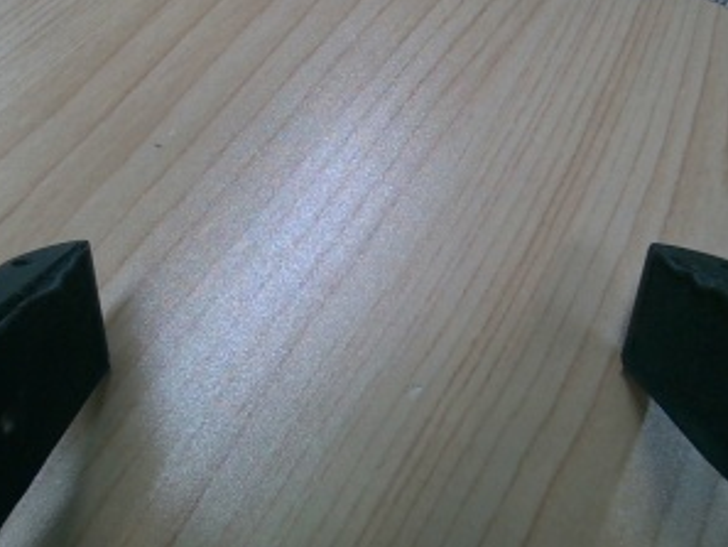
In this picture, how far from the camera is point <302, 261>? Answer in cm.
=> The camera sees point <302, 261> at a depth of 10.3 cm.
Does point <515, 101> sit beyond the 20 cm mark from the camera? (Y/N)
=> N
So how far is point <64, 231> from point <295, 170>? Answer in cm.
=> In the real scene, point <64, 231> and point <295, 170> are separated by 4.8 cm, point to point.
